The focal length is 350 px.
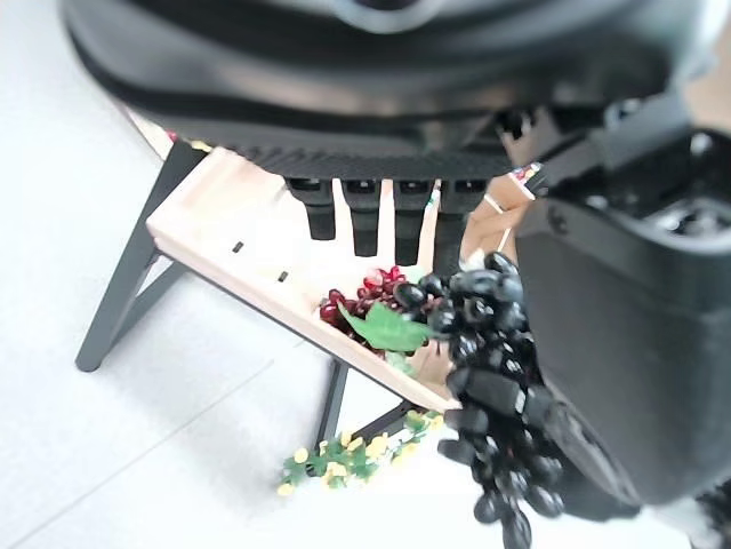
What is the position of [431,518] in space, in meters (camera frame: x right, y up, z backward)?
(0.112, -0.525, -0.782)

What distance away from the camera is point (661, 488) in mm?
75

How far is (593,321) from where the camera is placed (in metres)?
0.066

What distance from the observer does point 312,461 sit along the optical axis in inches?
23.68

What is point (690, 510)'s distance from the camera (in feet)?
0.488

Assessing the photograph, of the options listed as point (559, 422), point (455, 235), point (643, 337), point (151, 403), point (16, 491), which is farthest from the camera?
point (151, 403)

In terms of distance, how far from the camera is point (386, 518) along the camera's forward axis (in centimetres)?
71.5

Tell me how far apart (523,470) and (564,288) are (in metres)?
0.171

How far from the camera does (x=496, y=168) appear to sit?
2.71 inches

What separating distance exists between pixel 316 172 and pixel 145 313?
707 mm

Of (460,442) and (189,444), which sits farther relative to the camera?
(189,444)

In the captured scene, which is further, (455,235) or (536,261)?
(455,235)

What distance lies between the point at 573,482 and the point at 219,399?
614 mm

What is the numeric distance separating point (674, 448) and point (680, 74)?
2.60 inches

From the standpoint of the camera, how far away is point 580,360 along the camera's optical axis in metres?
0.074

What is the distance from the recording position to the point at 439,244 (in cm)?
14.5

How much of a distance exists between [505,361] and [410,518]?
2.331 feet

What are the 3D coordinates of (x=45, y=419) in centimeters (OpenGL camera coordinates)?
(-46.2, -18.3, -46.9)

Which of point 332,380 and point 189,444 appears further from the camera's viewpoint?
point 332,380

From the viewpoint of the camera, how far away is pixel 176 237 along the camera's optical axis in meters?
0.305

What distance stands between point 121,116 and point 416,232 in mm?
1048

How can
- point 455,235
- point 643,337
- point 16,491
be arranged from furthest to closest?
1. point 16,491
2. point 455,235
3. point 643,337

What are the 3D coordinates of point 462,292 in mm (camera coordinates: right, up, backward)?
(53, -4, -228)
